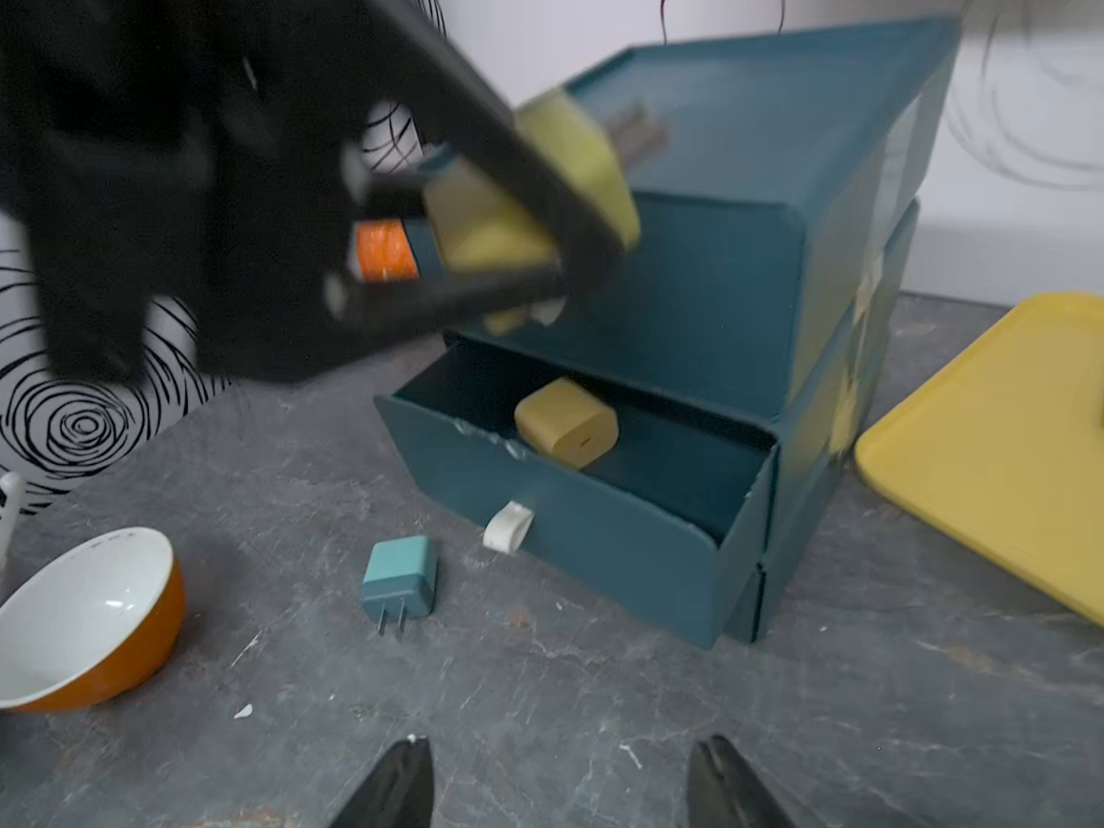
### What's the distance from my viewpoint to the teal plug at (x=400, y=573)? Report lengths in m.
0.343 m

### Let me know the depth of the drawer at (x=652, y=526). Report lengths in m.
0.190 m

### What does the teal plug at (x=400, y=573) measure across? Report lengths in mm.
46 mm

